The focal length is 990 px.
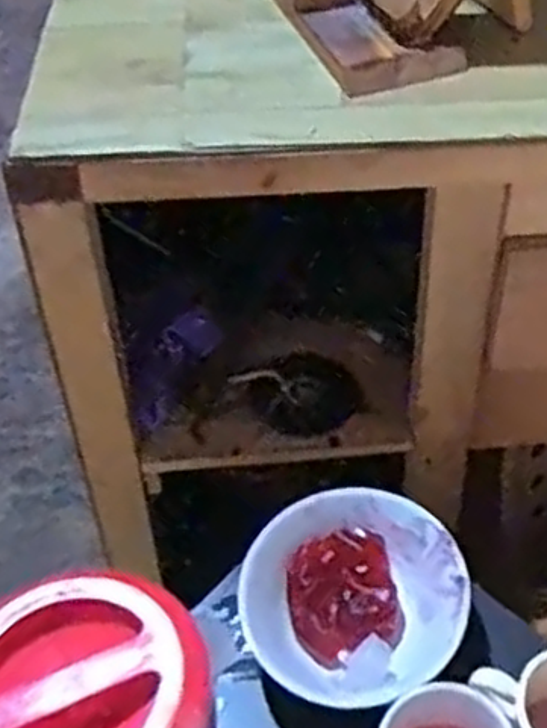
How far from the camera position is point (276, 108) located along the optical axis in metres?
0.682

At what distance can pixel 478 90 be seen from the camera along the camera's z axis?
0.676 m

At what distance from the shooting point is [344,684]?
2.296 ft

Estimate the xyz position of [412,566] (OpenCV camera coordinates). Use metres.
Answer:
(0.102, 0.145, 0.737)

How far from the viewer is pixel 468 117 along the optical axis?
2.162ft

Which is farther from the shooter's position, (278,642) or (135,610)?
(278,642)

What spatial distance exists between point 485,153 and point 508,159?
18 mm

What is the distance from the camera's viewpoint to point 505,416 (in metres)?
0.867

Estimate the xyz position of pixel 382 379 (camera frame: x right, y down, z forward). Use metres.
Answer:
(0.100, 0.013, 0.904)

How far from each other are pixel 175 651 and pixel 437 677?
23.8 cm

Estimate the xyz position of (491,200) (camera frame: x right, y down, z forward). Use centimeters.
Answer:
(15.5, -11.6, 68.7)

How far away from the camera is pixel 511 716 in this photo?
0.640m

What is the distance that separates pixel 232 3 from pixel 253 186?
0.191 metres

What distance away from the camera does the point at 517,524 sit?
40.68 inches

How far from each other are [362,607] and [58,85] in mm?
421

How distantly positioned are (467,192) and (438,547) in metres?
0.256

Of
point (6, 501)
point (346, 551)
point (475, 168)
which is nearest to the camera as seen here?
point (475, 168)

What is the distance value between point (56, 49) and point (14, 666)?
0.419m

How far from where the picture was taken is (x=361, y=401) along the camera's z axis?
905 mm

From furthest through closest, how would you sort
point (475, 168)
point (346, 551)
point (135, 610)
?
point (346, 551) → point (475, 168) → point (135, 610)

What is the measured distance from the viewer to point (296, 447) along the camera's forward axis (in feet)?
2.953

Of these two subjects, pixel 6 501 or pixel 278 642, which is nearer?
pixel 278 642

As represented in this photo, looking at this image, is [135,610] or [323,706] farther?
[323,706]
